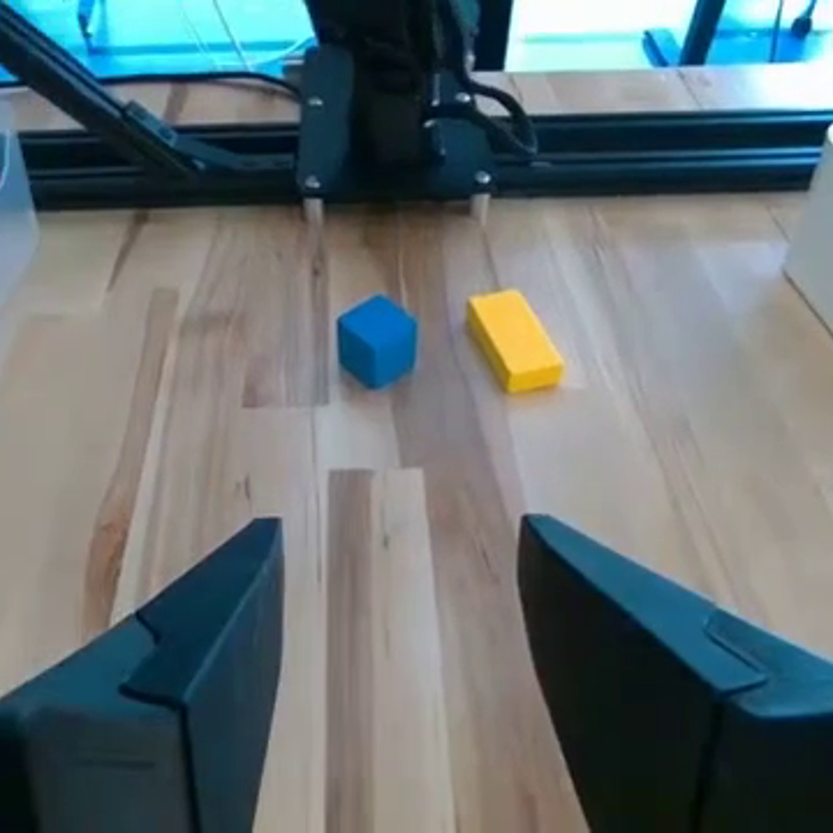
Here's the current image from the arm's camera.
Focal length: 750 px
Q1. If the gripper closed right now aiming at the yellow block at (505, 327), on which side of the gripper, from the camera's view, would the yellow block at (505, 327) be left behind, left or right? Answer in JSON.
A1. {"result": "right"}

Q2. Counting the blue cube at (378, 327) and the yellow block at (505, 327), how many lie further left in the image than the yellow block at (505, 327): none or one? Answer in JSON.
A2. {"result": "one"}

